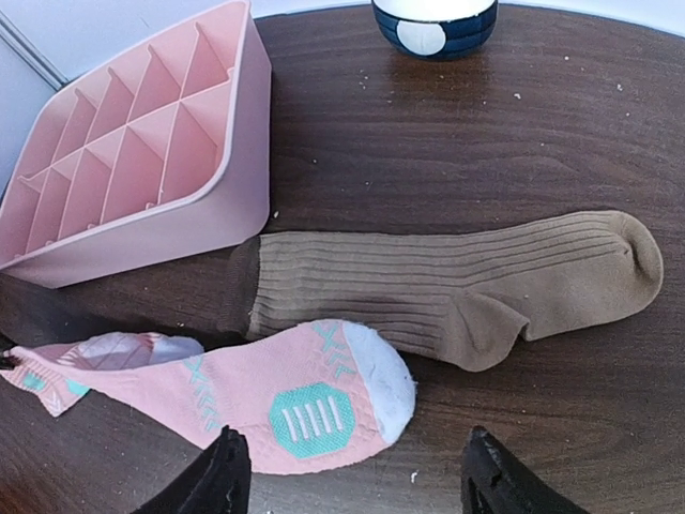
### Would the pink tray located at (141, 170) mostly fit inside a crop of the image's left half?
Yes.

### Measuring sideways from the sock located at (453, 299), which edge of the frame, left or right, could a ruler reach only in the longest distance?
Left.

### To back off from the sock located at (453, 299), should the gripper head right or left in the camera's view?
Left.

